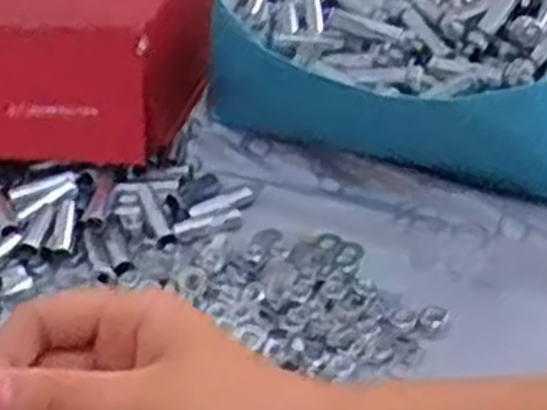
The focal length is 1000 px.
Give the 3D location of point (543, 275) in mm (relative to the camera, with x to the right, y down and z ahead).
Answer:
(134, 35, 493)

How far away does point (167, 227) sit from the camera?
563mm

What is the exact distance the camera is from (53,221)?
22.24 inches

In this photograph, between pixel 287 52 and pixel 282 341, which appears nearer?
pixel 282 341

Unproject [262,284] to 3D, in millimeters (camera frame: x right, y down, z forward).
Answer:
(-6, 41, 514)

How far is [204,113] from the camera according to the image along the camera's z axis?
25.97 inches

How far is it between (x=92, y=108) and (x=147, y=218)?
3.07 inches

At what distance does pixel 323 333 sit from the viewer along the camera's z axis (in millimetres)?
480

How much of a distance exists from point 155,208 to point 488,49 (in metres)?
0.209

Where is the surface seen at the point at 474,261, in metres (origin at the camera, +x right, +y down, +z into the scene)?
(0.103, 0.029, 0.509)

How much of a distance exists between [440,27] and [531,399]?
284mm

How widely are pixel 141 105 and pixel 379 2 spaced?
0.155 m

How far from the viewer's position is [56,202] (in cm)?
58.4

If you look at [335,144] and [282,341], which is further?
[335,144]

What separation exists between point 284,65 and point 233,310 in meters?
0.143

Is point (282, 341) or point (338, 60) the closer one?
point (282, 341)

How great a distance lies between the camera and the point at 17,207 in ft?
1.926

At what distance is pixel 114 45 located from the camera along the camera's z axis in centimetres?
57.4

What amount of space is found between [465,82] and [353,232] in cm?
10.0

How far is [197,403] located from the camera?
12.48 inches

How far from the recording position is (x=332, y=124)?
1.870 ft
